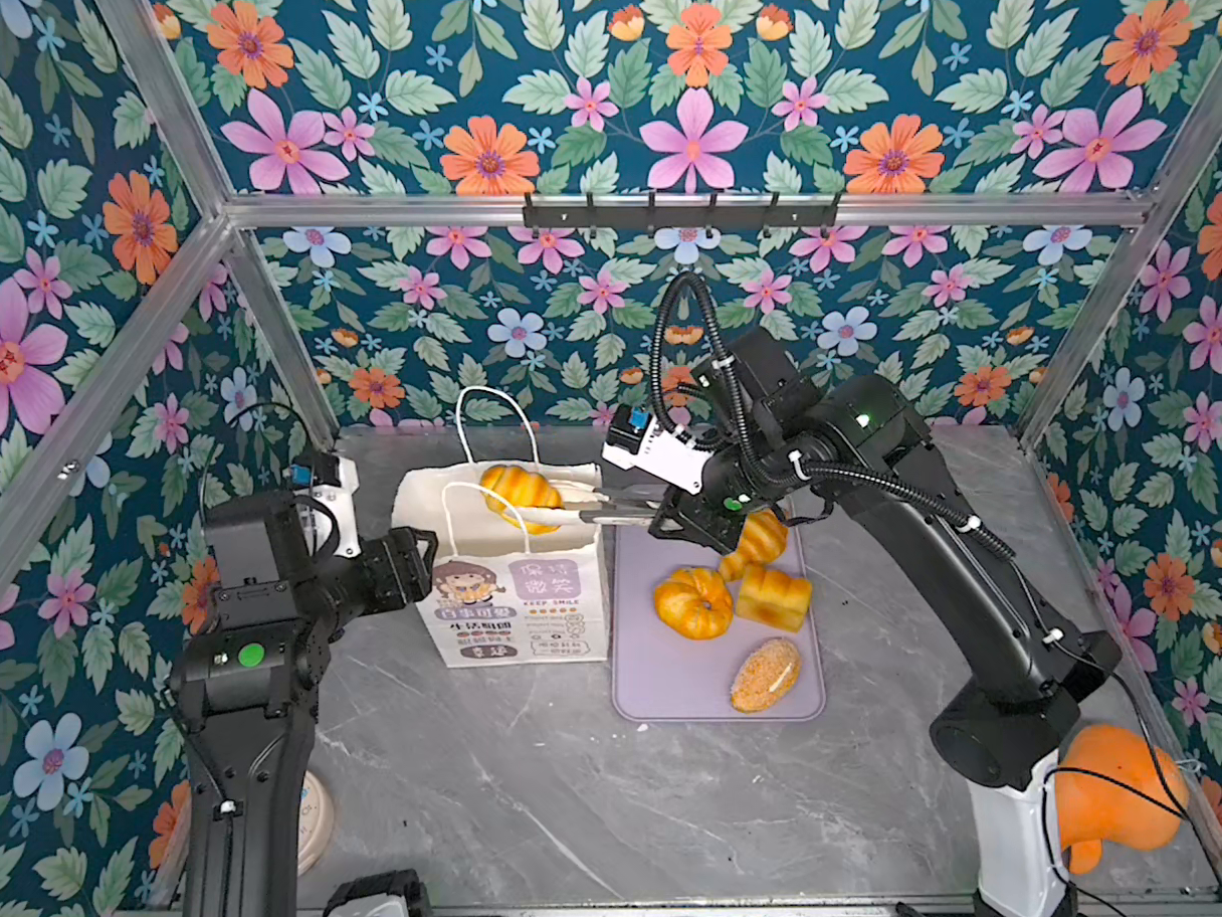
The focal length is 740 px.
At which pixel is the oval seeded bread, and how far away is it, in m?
(768, 673), 0.903 m
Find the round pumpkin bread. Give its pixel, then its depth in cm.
(694, 602), 98.1 cm
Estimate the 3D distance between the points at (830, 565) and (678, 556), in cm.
22.0
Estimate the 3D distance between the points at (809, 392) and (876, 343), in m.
0.646
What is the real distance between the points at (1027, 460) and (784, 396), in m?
0.913
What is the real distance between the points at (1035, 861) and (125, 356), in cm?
98.0
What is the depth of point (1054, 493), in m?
1.207
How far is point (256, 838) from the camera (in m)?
0.422
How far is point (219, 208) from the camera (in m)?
0.934
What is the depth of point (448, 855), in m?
0.830
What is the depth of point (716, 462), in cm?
61.7
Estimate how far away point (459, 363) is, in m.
1.165
